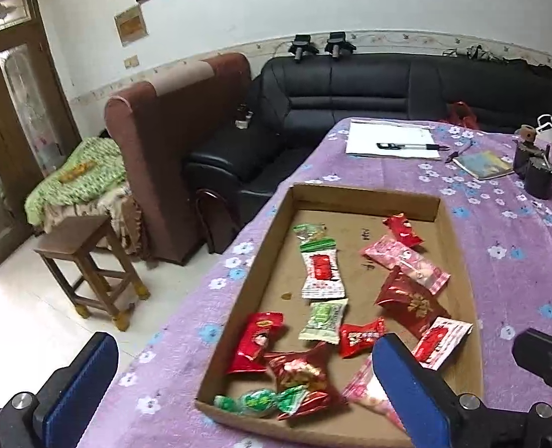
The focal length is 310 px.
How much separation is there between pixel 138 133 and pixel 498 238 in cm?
122.4

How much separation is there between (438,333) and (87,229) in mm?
1277

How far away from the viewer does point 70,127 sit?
2.601m

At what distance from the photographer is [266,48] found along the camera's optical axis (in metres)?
1.690

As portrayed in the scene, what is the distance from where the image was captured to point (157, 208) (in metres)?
1.349

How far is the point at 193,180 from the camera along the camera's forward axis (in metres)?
1.417

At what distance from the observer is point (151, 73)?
2.075 meters

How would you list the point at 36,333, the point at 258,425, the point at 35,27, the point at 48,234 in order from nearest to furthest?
the point at 258,425, the point at 48,234, the point at 36,333, the point at 35,27

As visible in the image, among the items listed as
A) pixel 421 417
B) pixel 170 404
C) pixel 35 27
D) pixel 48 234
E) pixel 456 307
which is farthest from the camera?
pixel 35 27

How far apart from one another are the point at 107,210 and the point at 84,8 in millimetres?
2031

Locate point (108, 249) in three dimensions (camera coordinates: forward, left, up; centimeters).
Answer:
(172.6, 104.1, -15.2)

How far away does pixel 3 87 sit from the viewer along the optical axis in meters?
1.779

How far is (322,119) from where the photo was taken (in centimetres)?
149.5

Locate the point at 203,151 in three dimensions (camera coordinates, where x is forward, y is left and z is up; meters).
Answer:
(1.369, 0.329, 0.338)

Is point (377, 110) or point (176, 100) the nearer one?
point (176, 100)

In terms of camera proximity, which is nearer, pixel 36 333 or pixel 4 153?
pixel 36 333

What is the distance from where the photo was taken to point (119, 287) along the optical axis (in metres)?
1.284

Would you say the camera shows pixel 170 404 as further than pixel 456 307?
No

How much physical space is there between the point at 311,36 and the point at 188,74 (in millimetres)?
745

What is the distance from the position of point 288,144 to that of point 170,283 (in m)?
0.945

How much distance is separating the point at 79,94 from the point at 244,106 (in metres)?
2.074

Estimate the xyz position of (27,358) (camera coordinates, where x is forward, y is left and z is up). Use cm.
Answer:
(112.5, 129.8, -69.7)

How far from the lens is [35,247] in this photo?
108.2 cm
